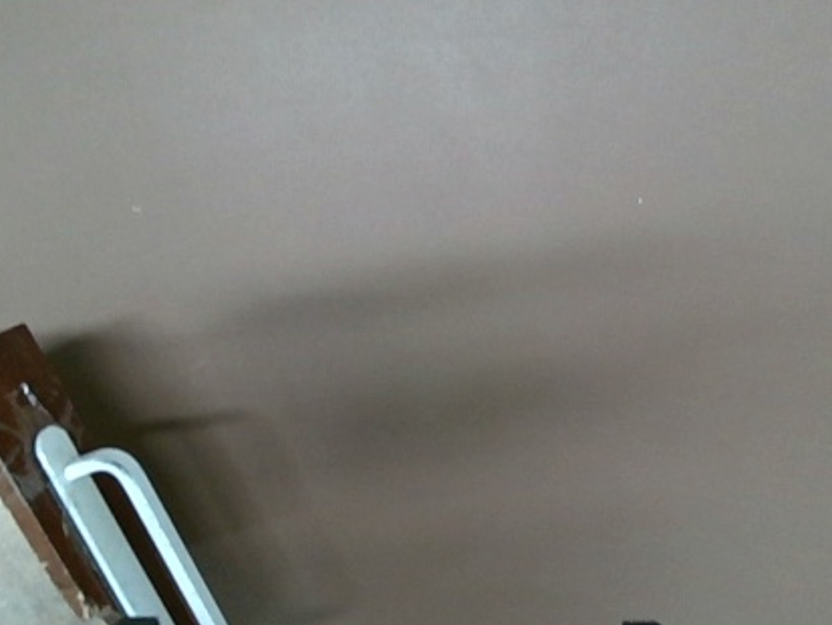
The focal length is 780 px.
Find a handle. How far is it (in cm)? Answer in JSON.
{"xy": [71, 468], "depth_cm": 39.7}
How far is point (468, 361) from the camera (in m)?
0.546
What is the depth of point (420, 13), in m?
0.481
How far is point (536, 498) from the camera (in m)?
0.577
